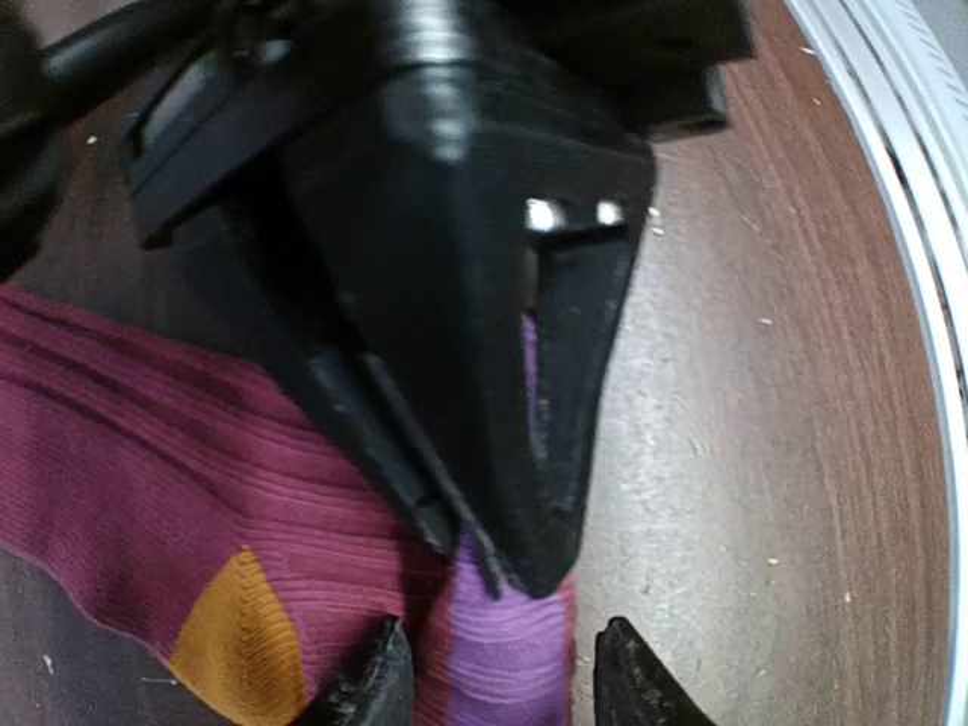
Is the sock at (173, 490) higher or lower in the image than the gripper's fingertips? Higher
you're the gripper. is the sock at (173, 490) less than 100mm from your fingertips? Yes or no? Yes
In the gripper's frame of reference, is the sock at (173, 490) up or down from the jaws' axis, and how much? 25mm up
